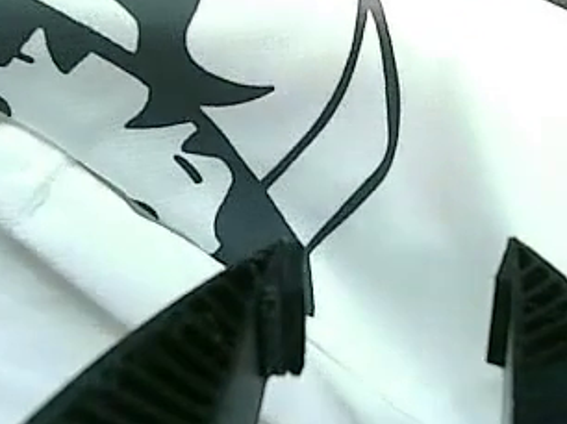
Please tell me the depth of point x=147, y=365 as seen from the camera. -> 10.8cm
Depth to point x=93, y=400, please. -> 10.1cm
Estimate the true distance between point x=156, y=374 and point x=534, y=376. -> 4.6cm
